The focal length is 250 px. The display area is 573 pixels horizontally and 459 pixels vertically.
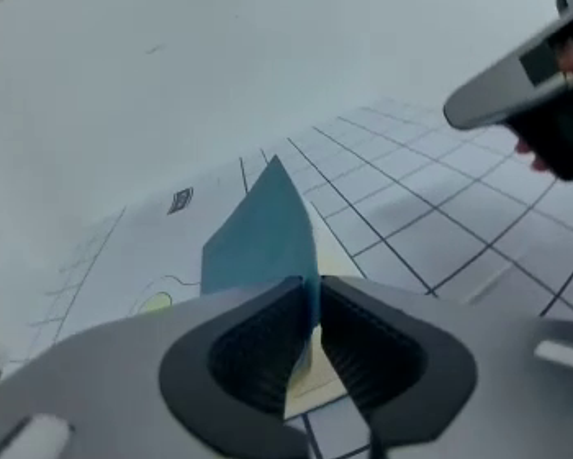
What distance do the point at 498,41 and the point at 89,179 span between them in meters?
1.300

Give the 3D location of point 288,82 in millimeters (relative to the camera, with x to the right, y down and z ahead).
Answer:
(0, -316, 472)

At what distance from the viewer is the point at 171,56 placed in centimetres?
38.8

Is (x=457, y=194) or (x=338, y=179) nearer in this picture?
(x=457, y=194)

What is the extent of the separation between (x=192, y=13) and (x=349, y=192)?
451 mm

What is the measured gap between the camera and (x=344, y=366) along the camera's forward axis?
101 mm

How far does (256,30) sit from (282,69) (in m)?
0.100

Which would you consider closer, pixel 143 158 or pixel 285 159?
pixel 285 159

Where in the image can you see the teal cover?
[267, 235]

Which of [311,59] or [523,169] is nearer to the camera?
[523,169]

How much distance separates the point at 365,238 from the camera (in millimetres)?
237

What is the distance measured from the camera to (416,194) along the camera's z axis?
0.251 m

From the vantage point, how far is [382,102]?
1.645ft

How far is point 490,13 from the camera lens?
1.435ft

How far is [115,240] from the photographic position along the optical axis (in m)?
0.425

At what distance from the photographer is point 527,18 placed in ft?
1.504

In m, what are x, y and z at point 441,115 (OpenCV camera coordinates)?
(0.279, -0.193, 0.357)

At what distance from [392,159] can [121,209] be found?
22.74 inches
